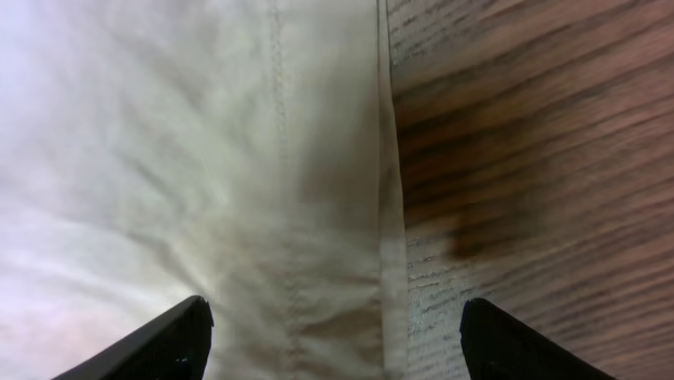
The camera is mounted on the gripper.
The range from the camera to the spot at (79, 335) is 154 mm.
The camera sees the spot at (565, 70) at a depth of 97 mm.
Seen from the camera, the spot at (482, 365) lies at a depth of 83 mm.
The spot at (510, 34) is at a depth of 96 mm.
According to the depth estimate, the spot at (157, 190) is 128 mm from the camera.
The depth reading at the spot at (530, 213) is 108 mm.
